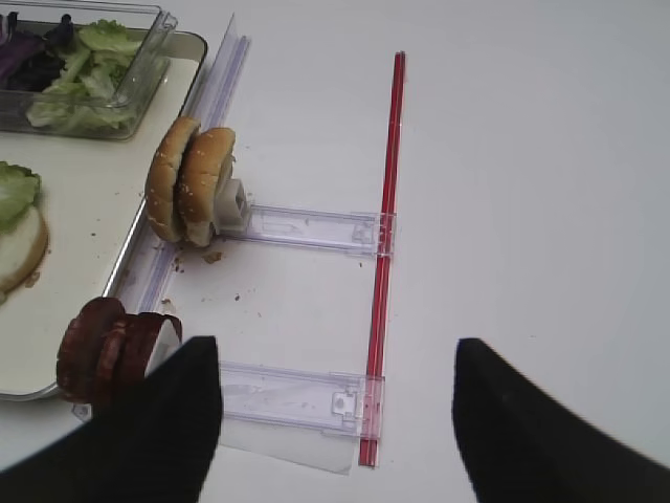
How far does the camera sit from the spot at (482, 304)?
37.0 centimetres.
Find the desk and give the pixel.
(523, 157)
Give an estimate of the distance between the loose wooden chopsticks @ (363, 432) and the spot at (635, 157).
This photo doesn't show any loose wooden chopsticks.
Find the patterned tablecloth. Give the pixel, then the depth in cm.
I can't answer that: there isn't a patterned tablecloth in the photo.
